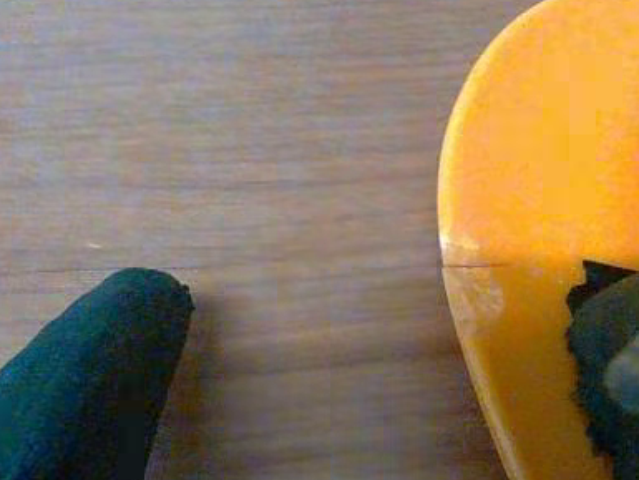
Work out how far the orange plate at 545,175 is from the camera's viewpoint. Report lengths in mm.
116 mm
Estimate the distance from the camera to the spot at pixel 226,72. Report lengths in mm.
146 mm
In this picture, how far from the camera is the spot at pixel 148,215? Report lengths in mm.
125 mm
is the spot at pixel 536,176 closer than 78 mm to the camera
no
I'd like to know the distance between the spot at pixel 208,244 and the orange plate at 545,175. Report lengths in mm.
61 mm
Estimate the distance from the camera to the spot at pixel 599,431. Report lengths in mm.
87 mm
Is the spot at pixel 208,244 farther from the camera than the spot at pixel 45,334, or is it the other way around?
the spot at pixel 208,244
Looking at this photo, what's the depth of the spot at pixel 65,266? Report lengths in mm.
118 mm
